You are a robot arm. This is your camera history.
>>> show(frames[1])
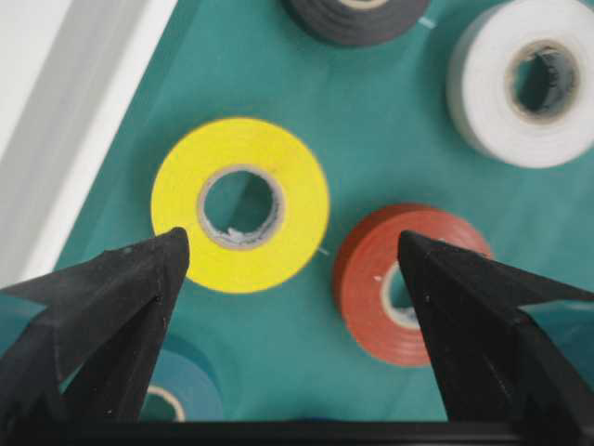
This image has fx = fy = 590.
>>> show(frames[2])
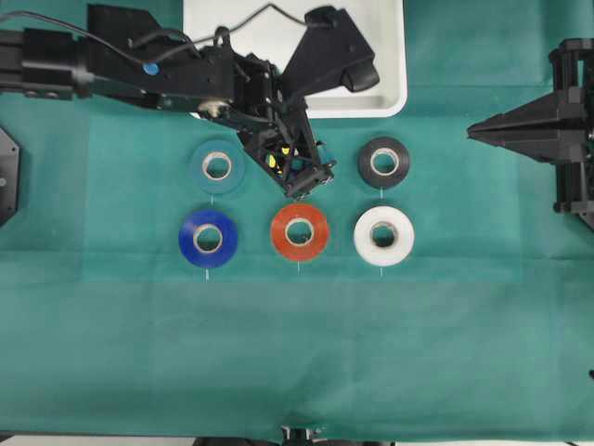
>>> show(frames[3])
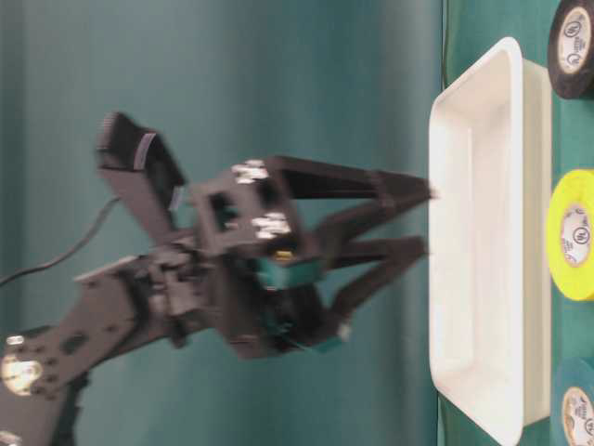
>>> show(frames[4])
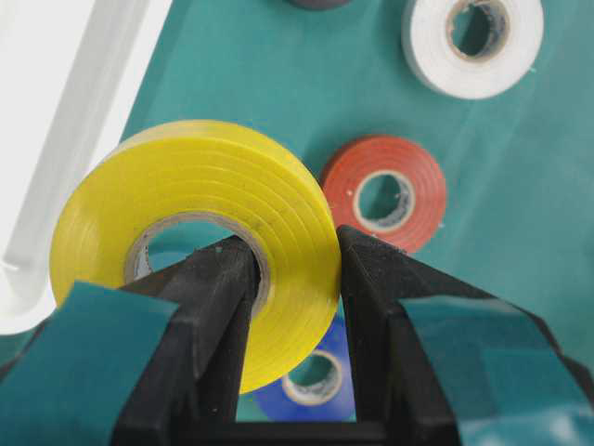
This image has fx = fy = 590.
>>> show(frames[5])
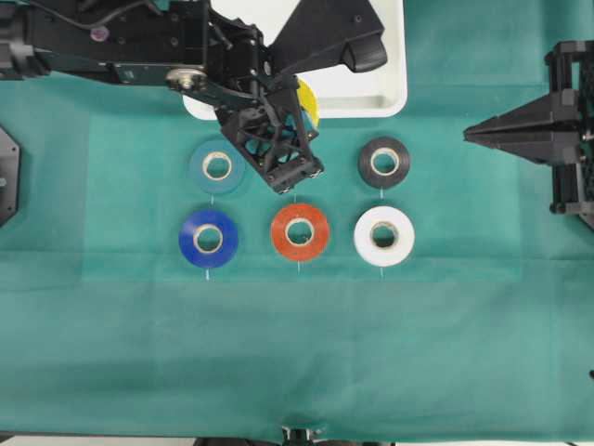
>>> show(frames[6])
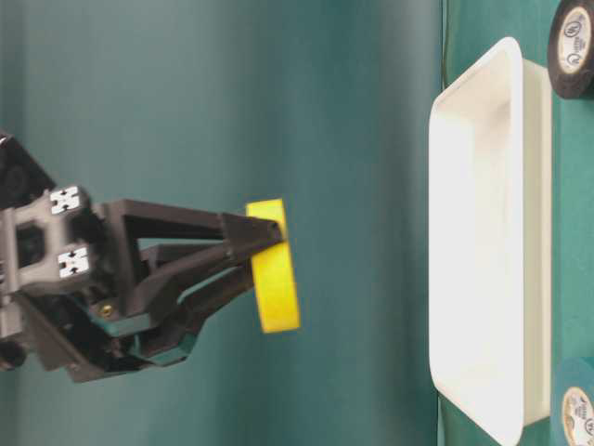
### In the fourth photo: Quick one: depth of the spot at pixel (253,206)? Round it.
0.14 metres or so.

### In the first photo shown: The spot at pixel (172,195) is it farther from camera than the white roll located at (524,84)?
no

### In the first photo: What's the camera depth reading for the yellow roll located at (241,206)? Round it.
Around 0.27 metres.

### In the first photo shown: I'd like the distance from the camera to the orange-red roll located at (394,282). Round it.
Depth: 0.29 metres.

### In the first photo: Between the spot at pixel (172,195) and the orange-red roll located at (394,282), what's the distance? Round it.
0.11 metres or so.

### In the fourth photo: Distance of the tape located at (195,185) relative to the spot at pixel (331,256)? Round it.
Estimated: 0.04 metres.

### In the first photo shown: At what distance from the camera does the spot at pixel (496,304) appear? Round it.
The camera is 0.09 metres from the spot at pixel (496,304).

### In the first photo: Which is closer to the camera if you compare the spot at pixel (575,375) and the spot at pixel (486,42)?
It's the spot at pixel (575,375).

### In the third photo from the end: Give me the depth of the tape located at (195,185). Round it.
The camera is 0.14 metres from the tape located at (195,185).

